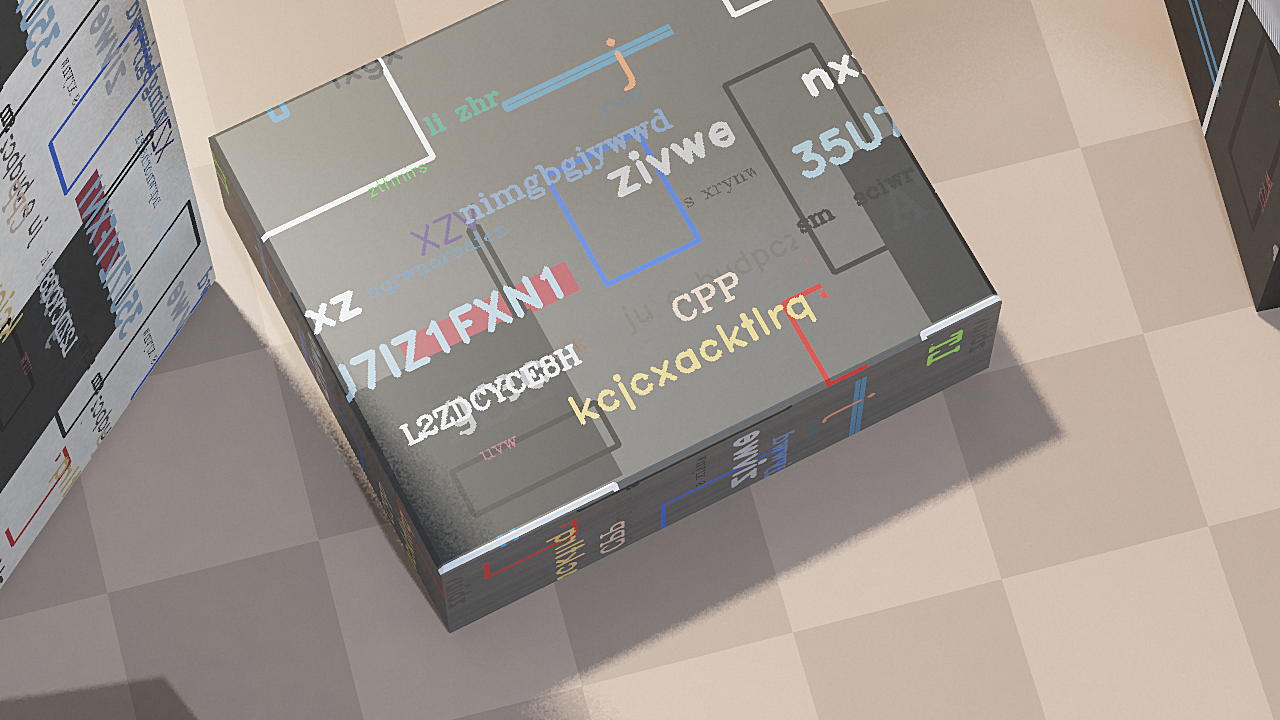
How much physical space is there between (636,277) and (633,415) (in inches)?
0.79

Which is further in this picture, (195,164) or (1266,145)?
(195,164)

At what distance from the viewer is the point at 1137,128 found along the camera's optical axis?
59.0cm

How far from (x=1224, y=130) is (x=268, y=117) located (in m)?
0.134

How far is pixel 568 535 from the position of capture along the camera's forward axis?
54.9cm

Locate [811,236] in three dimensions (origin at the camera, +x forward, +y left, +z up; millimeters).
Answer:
(556, -23, 17)

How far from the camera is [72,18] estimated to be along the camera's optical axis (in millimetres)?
482

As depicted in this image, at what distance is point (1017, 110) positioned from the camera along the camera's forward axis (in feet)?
1.940

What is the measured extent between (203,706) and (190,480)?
33mm

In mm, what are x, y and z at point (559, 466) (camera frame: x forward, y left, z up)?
(544, 11, -14)

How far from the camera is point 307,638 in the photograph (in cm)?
56.2

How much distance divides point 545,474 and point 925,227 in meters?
0.062

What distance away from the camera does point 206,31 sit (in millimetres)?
596

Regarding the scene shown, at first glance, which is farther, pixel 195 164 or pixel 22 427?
pixel 195 164

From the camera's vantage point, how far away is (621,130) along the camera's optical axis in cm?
56.2

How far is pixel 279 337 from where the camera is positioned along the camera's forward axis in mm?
578

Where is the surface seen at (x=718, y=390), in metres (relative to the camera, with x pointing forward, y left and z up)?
(0.548, -0.010, -0.004)

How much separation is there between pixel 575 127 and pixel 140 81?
7.3 cm

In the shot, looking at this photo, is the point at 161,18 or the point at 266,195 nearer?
the point at 266,195

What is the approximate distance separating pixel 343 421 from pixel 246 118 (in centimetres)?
5.3

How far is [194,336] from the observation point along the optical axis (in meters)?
0.578
